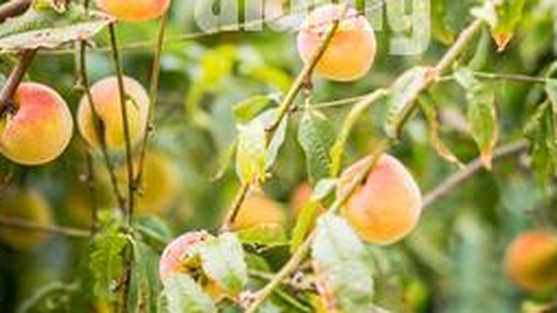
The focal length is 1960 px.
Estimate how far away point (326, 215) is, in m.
1.28
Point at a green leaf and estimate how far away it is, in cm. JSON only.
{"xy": [344, 279], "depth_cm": 124.7}
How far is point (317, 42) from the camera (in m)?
1.47
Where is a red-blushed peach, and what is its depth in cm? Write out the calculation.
Location: (383, 200)
Opposite edges: (378, 158), (389, 241)
Span in the image = sqrt((389 - 378)^2 + (241 - 158)^2) = 84 px
Physical span ≈ 5.7 cm
Depth = focal length * physical span / span in the image = 1960 * 5.7 / 84 = 133.0 cm
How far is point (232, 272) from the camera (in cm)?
133.4
